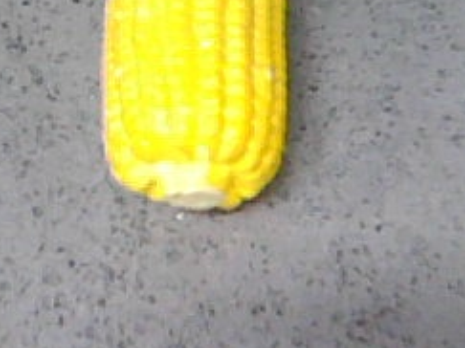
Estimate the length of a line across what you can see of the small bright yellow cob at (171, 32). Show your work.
True size ≈ 4.9 cm
Opposite edges: (106, 32), (284, 32)
Apparent size = 284 − 106 = 178 px
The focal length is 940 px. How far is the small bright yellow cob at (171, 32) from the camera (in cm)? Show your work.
Distance from the camera = focal length × true size / apparent size = 940 × 4.9 / 178 = 25.9 cm
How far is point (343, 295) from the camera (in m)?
0.274
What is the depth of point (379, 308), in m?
0.273
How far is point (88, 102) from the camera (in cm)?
28.9
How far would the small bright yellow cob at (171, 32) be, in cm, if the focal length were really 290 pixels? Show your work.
Distance from the camera = focal length × true size / apparent size = 290 × 4.9 / 178 = 8.0 cm
